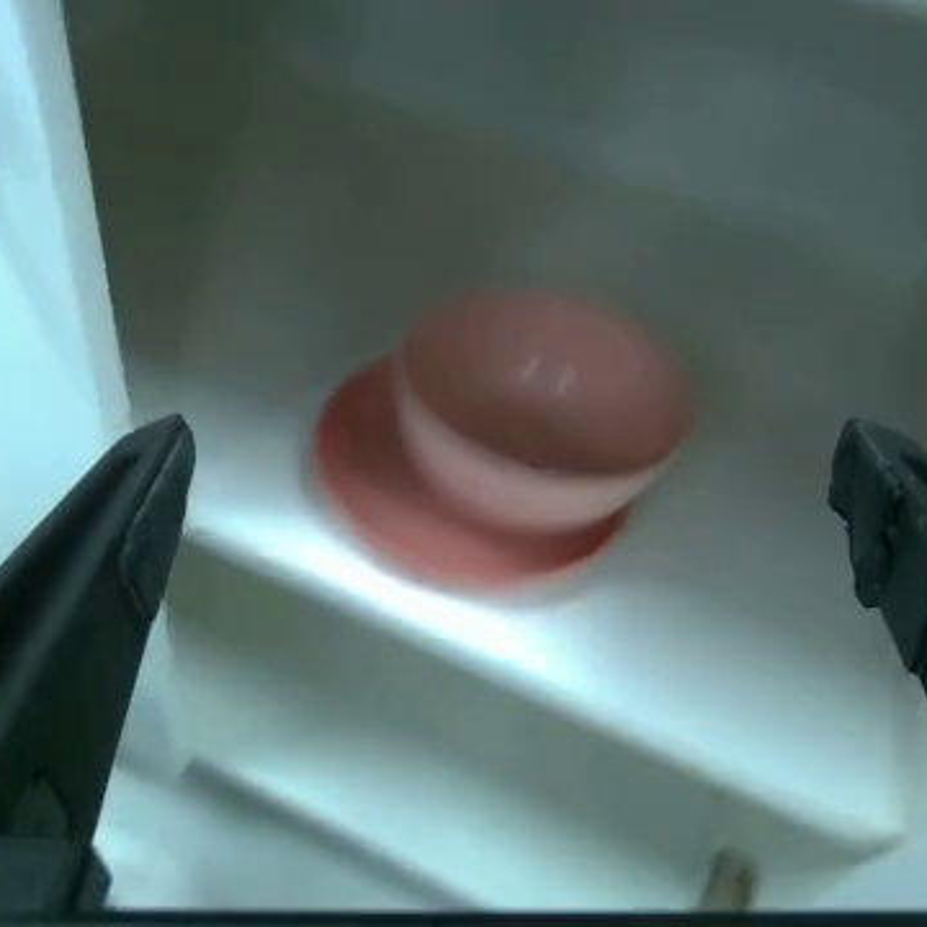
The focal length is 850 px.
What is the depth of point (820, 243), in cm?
60.5
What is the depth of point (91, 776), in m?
0.090
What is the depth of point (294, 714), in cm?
62.4
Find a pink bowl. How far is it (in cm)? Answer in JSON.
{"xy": [542, 387], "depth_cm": 43.7}
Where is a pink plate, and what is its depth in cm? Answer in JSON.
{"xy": [454, 552], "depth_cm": 38.2}
